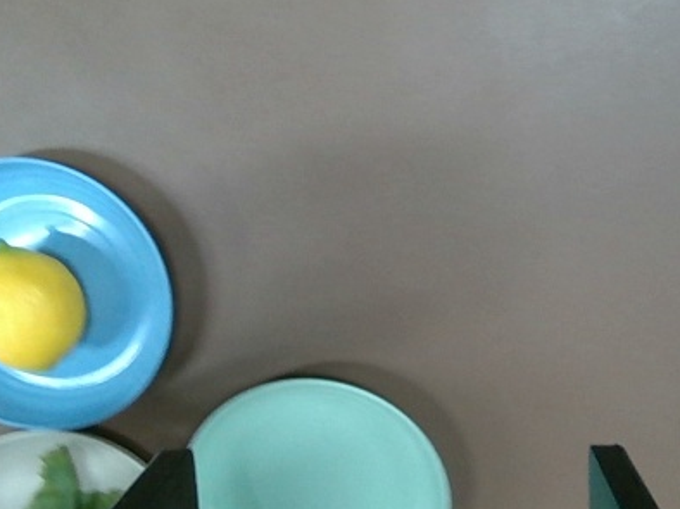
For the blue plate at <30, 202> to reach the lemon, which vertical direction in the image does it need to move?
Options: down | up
down
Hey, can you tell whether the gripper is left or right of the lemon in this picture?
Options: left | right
right
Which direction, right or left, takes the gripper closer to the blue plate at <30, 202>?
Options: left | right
left
